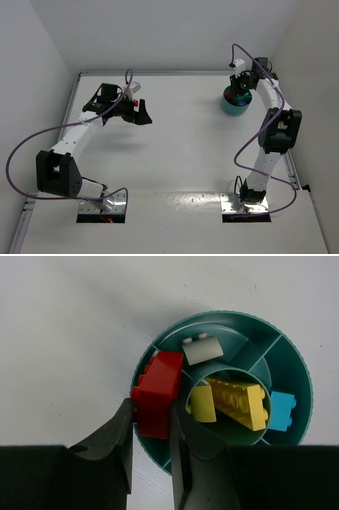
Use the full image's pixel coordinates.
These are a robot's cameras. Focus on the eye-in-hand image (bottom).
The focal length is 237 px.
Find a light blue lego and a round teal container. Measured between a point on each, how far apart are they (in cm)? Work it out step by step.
Light blue lego: at (282, 410), depth: about 19.0 cm
Round teal container: at (224, 314), depth: about 19.5 cm
Gap across the image: about 9.1 cm
Depth gap = 19.5 - 19.0 = 0.5 cm
Total distance = sqrt(gap across the image^2 + depth gap^2) = sqrt(9.1^2 + 0.5^2) = 9.1 cm
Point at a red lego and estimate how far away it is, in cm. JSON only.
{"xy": [157, 390], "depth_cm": 13.3}
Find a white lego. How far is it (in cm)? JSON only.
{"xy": [202, 350], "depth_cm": 21.1}
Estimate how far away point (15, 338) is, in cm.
28.6
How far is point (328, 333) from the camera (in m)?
0.274
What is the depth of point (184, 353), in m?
0.214
